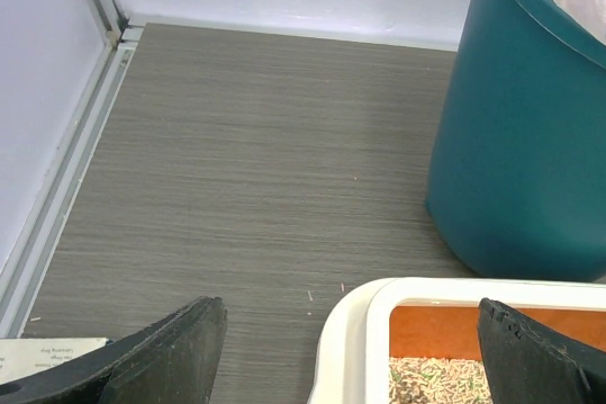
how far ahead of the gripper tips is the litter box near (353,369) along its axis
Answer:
2.7 cm or so.
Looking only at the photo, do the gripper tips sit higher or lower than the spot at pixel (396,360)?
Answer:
The gripper tips are higher in the photo.
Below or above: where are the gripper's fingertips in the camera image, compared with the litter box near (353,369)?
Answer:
In the camera image, the gripper's fingertips are above the litter box near (353,369).
